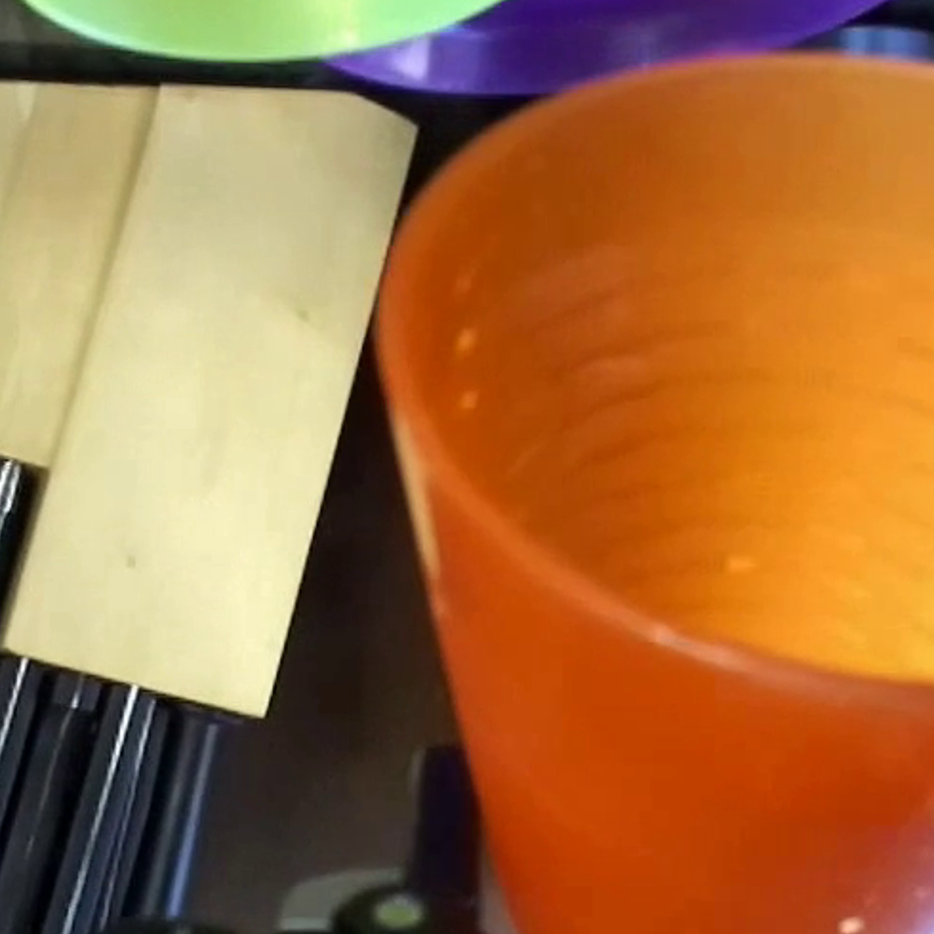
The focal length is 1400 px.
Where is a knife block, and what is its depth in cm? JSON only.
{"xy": [128, 231], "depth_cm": 45.9}
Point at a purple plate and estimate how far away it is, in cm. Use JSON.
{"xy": [542, 60], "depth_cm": 44.3}
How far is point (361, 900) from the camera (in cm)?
12.3
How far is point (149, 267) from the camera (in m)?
0.461
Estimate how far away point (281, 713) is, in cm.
60.8
